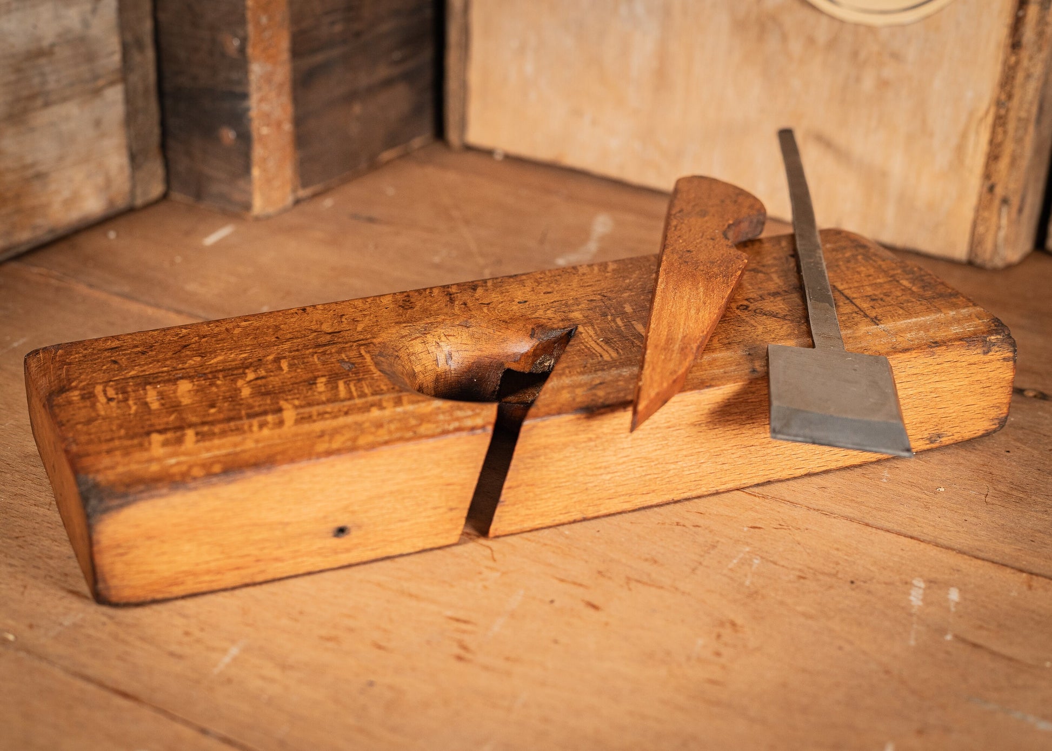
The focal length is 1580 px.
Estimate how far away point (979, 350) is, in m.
0.397
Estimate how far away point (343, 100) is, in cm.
54.8
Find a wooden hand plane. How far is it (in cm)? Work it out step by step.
Position in the image: (438, 395)
Edge pixels: (47, 469), (1005, 336)
Size in the image = sqrt((1005 - 47)^2 + (469 - 336)^2) = 967 px
True size: about 22.5 cm
Distance = focal length * true size / size in the image = 1580 * 22.5 / 967 = 36.8 cm
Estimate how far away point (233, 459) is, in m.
0.340
